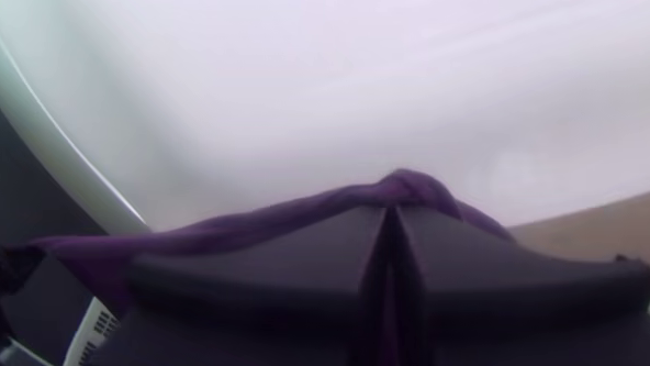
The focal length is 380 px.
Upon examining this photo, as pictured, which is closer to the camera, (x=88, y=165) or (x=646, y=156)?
(x=646, y=156)

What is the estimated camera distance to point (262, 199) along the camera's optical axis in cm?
81.6

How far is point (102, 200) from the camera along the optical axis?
1.234 m

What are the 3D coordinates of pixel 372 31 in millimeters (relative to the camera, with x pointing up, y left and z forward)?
(195, -59, 458)

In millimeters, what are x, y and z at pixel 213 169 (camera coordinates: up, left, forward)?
(21, 242, 797)

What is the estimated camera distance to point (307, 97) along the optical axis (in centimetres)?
57.2

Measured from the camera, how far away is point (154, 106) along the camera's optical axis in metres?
0.710

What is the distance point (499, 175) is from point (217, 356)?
0.610m

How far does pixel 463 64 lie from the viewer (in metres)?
0.452

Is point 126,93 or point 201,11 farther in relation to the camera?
point 126,93

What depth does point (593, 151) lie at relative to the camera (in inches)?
18.92

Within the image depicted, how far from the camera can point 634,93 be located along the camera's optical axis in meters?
0.392

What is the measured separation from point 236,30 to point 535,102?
0.448m

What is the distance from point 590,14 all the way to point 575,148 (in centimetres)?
22.4

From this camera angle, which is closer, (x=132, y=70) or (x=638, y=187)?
(x=638, y=187)

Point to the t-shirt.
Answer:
(404,187)

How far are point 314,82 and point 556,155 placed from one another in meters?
0.394

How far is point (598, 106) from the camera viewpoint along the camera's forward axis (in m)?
0.426
